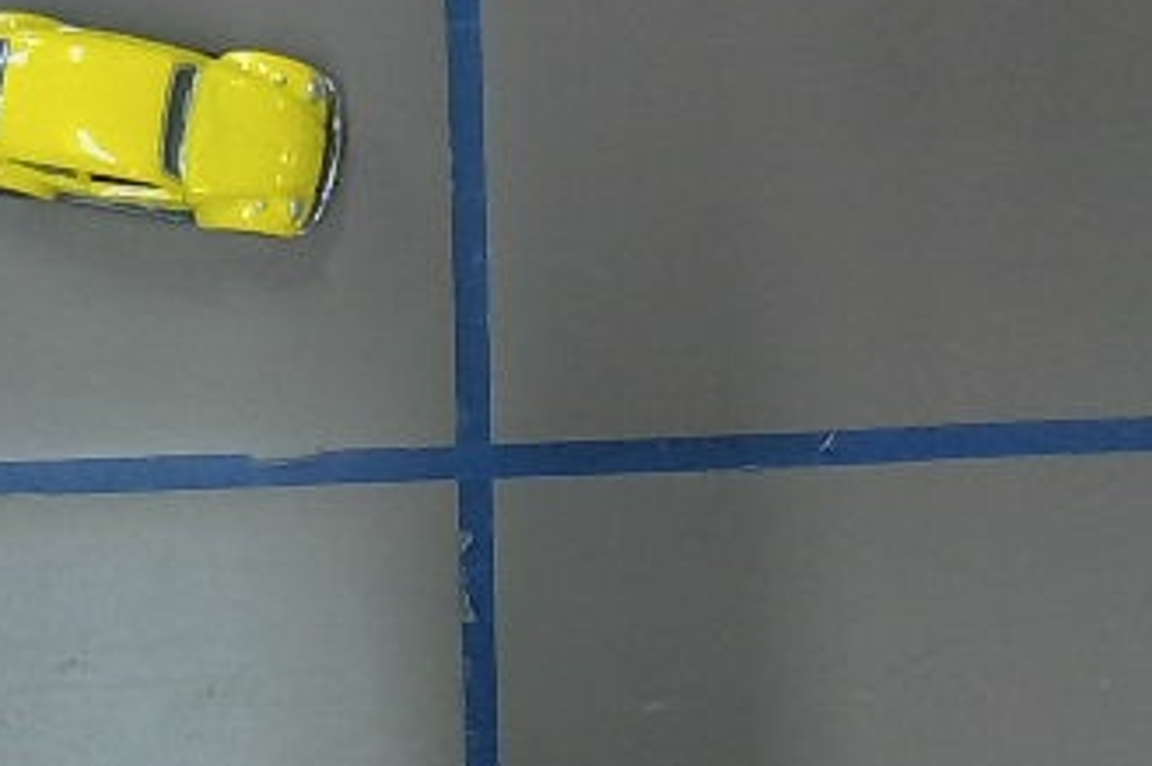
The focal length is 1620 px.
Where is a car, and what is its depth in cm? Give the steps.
Location: (40, 110)
Opposite edges: (115, 206), (142, 40)
Size in pixels = √((142 - 115)² + (206 - 40)²) = 168 px
Physical size ≈ 4.4 cm
Depth = focal length × physical size / size in pixels = 1620 × 4.4 / 168 = 42.4 cm
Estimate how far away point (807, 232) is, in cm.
46.1
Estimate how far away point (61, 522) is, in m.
0.47
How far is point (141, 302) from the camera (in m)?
0.46
